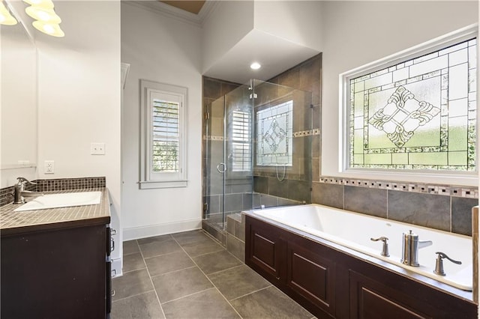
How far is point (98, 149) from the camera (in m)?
2.07
